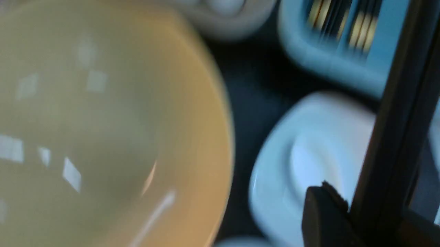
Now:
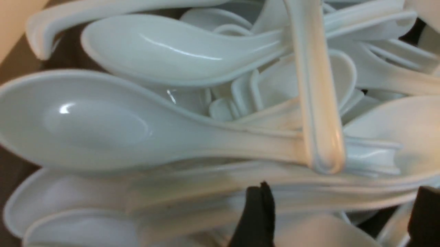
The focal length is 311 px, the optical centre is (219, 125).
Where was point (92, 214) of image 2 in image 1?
out of view
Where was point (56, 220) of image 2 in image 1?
out of view
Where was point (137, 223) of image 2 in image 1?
out of view
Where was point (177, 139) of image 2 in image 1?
out of view
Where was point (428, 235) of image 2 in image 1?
on the gripper
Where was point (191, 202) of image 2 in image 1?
out of view
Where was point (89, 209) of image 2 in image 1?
out of view
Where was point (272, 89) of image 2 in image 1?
out of view
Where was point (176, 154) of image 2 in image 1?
out of view
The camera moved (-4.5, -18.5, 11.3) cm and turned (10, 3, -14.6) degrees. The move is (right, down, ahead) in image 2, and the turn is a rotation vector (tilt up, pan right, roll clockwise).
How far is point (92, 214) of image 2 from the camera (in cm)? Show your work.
Same point in image 1: out of view, so can't triangulate
Estimated depth: about 16.0 cm
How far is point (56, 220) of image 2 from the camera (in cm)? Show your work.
Same point in image 1: out of view, so can't triangulate
Estimated depth: about 15.8 cm
